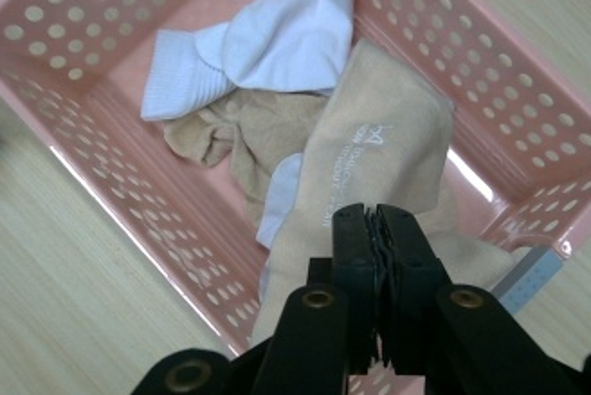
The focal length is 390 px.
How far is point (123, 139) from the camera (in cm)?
27.3
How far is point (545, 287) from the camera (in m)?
0.267
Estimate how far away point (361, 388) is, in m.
0.212
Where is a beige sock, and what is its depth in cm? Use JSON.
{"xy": [258, 123], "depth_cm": 25.6}
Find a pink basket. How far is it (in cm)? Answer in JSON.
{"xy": [543, 165], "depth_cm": 24.9}
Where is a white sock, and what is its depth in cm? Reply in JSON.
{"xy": [186, 83], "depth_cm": 25.7}
